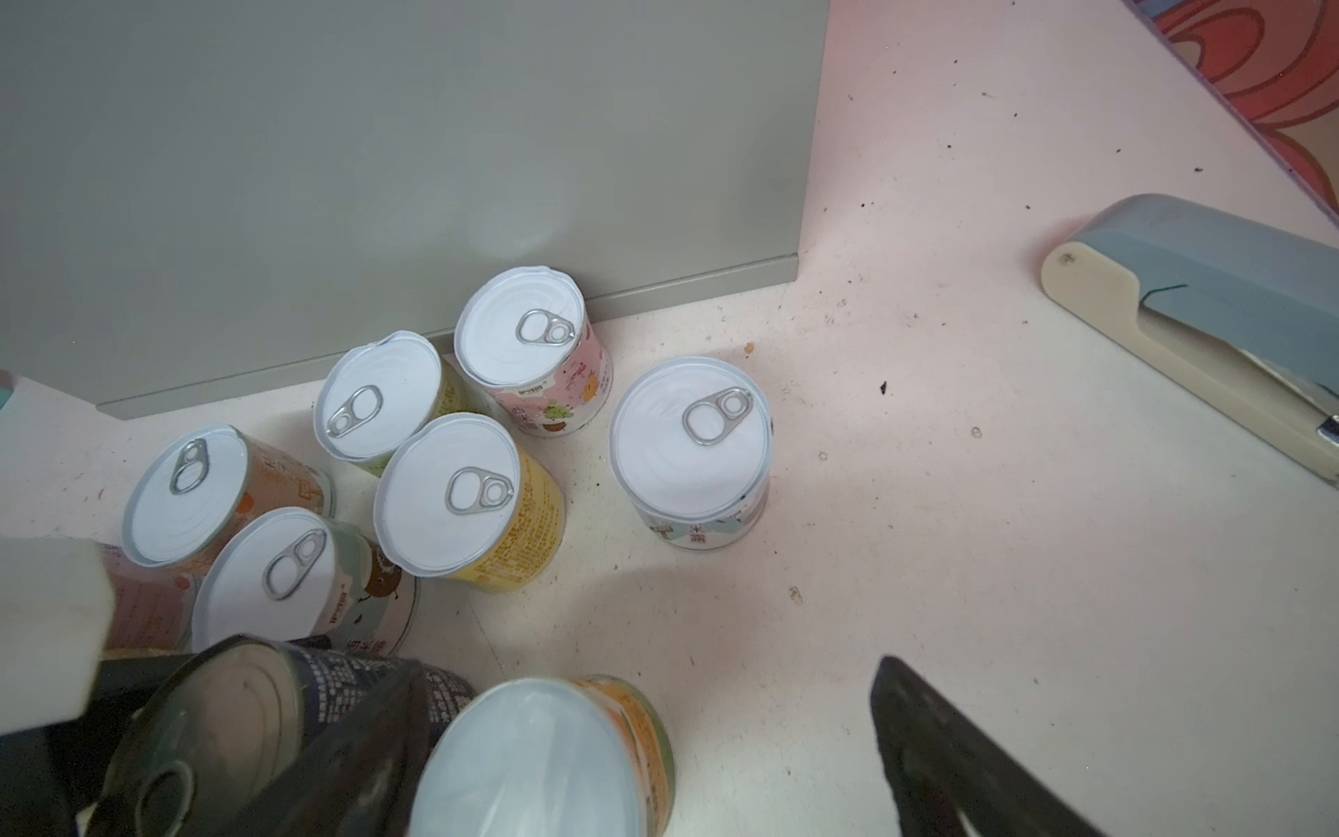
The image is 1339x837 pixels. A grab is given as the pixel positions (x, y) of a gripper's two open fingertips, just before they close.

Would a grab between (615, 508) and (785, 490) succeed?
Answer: Yes

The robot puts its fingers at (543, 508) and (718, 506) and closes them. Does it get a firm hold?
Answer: No

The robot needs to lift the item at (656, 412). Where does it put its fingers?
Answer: [[610, 485], [783, 432]]

